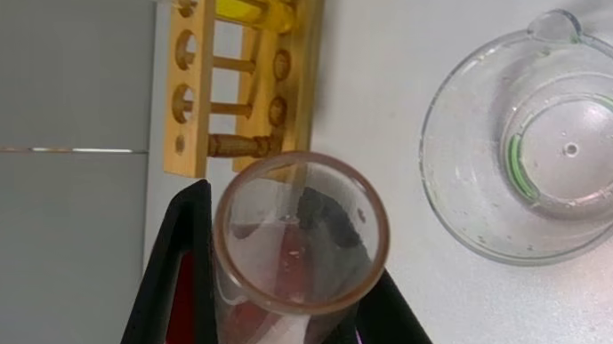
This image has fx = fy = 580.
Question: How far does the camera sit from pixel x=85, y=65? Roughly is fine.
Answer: 49 cm

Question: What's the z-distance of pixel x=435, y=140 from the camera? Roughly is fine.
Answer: 27 cm

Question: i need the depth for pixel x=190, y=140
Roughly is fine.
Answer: 32 cm

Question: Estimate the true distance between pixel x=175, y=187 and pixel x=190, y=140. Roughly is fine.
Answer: 19 cm

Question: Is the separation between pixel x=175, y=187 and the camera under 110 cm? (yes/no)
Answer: Yes

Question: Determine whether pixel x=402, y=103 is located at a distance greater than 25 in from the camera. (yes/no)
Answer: No

